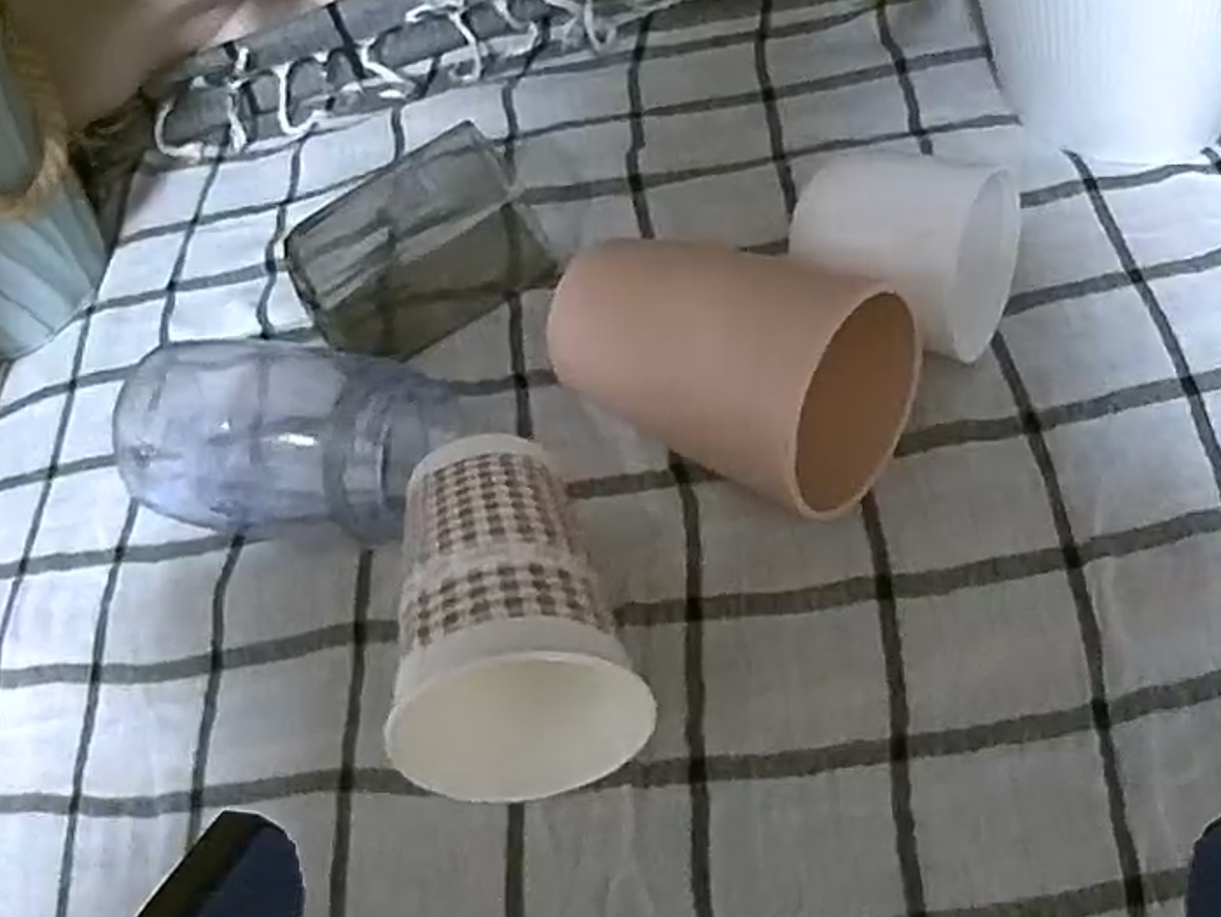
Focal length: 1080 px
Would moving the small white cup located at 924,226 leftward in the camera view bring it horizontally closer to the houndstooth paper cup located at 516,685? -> Yes
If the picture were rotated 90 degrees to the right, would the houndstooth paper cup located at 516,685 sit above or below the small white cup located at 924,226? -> Above
